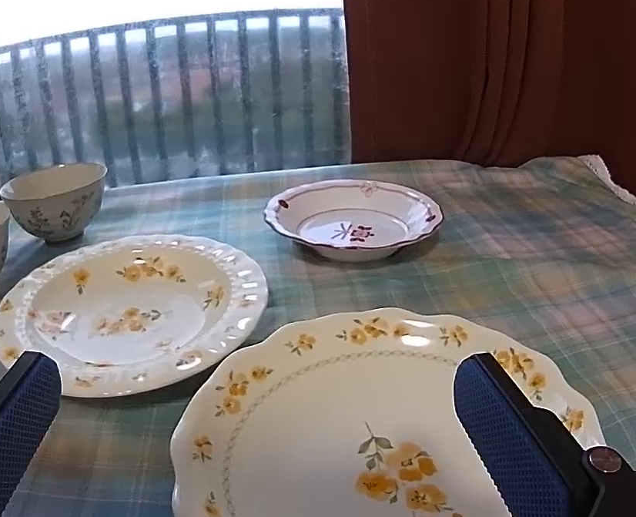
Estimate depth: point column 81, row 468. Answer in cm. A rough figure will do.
About 22 centimeters
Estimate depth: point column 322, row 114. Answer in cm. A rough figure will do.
About 76 centimeters
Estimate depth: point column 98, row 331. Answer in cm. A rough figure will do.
About 32 centimeters
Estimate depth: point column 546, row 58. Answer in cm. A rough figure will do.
About 55 centimeters
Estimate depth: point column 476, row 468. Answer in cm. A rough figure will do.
About 22 centimeters
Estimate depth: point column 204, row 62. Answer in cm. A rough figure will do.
About 70 centimeters
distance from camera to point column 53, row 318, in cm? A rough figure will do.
About 32 centimeters
